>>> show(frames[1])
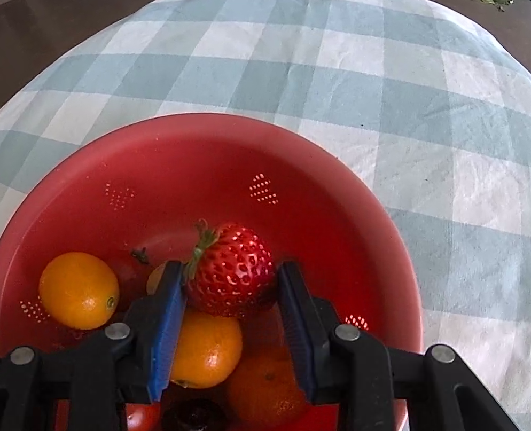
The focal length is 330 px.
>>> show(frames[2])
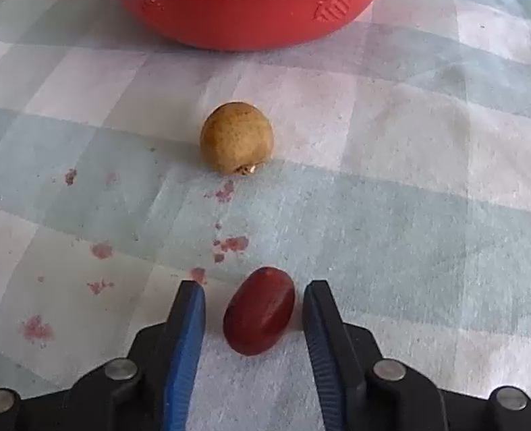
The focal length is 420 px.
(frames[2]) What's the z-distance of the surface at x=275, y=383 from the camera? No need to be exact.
Roughly 12 centimetres from the viewpoint.
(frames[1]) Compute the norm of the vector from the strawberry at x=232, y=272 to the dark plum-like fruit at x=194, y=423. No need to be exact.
The distance is about 8 centimetres.
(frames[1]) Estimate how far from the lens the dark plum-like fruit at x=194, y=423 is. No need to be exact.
Roughly 12 centimetres from the viewpoint.
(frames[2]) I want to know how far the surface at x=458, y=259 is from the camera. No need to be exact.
Around 14 centimetres.
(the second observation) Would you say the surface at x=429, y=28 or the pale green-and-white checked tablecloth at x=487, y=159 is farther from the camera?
The surface at x=429, y=28 is more distant.
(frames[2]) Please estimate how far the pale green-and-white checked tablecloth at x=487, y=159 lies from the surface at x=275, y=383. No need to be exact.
12 centimetres
